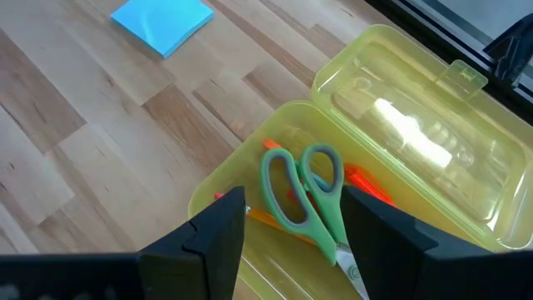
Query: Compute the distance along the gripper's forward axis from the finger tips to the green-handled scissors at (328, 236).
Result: 0.08m.
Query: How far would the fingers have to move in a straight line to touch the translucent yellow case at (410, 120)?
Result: 0.22m.
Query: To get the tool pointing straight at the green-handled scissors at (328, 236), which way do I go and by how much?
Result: 0.03m right, 0.08m down.
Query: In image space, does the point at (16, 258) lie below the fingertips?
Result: Yes.
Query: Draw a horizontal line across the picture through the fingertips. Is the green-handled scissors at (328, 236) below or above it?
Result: Below.
